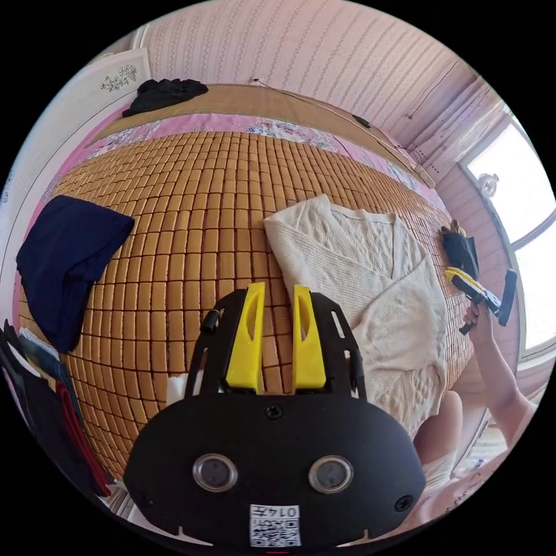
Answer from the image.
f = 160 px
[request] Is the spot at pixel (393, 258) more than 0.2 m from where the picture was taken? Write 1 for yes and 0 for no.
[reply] 1
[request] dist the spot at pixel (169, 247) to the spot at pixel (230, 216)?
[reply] ~0.112 m.
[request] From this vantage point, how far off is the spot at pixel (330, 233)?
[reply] ~0.296 m.
